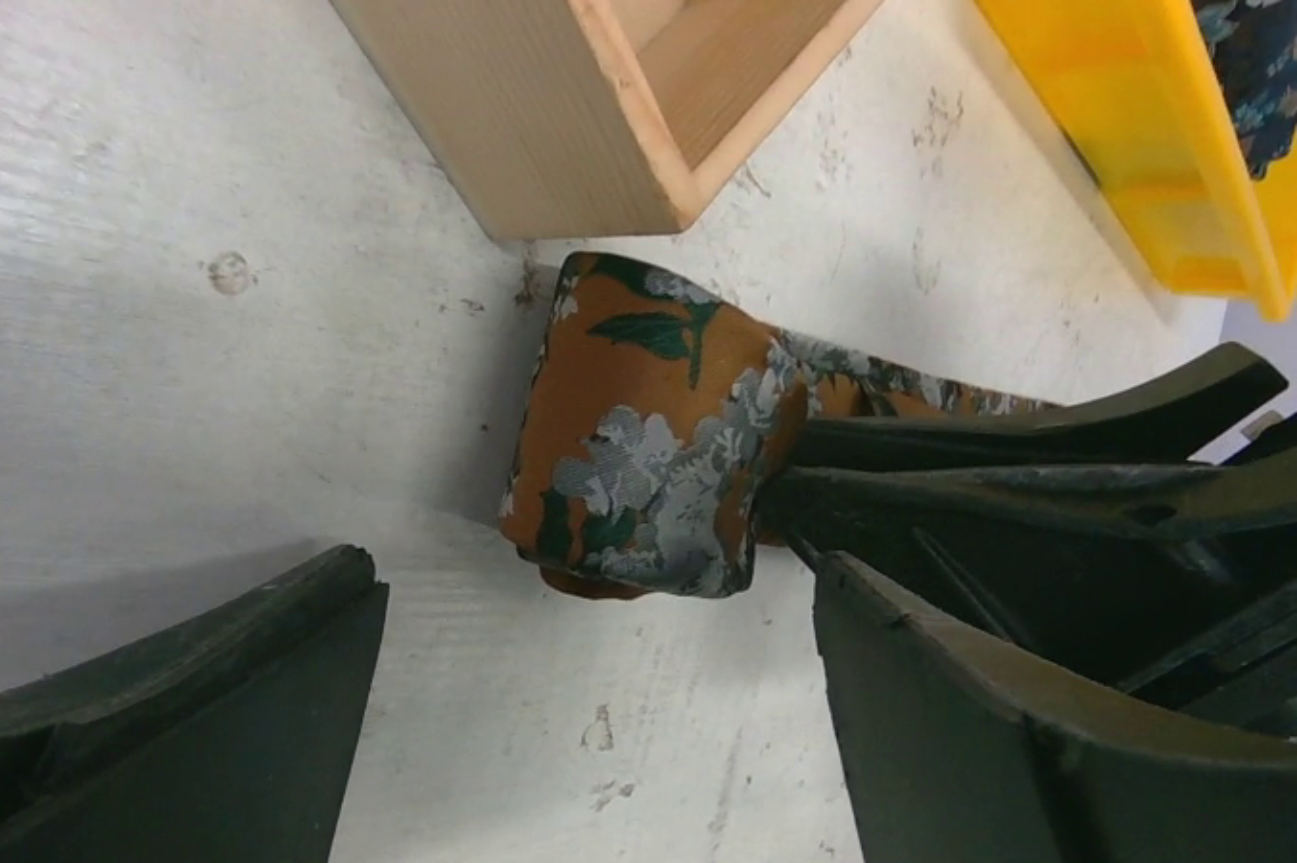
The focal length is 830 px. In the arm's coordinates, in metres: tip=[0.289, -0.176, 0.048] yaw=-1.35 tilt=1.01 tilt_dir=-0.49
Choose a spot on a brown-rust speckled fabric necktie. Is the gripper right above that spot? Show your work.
Brown-rust speckled fabric necktie: at (678, 388)
Where the gripper would land: (568, 557)
Gap right in the image ≈ 0.020 m
Gap up in the image ≈ 0.030 m
Image right, in the arm's axes = (cos(yaw), sin(yaw)) = (cos(-1.35), sin(-1.35)) = (0.219, -0.976)
Image up, in the arm's axes = (-sin(yaw), cos(yaw)) = (0.976, 0.219)
Move = gap right * image right + gap up * image up = 0.020 * (0.219, -0.976) + 0.030 * (0.976, 0.219) = (0.034, -0.013) m
Target = tip + move = (0.289, -0.176) + (0.034, -0.013) = (0.323, -0.189) m
Length of the move = sqrt(0.034^2 + (-0.013)^2) = 0.036 m
Lined up (within 0.02 m)? 0.036 >= 0.02, so no
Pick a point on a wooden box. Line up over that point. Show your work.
Wooden box: at (593, 106)
Where the gripper would land: (568, 557)
Gap right in the image ≈ -0.010 m, after correcting for the viewing angle (in raw pixels, the point is right of the landing spot)
Gap up in the image ≈ 0.074 m
Image right, in the arm's axes = (cos(yaw), sin(yaw)) = (cos(-1.35), sin(-1.35)) = (0.219, -0.976)
Image up, in the arm's axes = (-sin(yaw), cos(yaw)) = (0.976, 0.219)
Move = gap right * image right + gap up * image up = -0.010 * (0.219, -0.976) + 0.074 * (0.976, 0.219) = (0.070, 0.026) m
Target = tip + move = (0.289, -0.176) + (0.070, 0.026) = (0.359, -0.150) m
Length of the move = sqrt(0.070^2 + 0.026^2) = 0.075 m
Lined up before moving (within 0.02 m)? 0.075 >= 0.02, so no
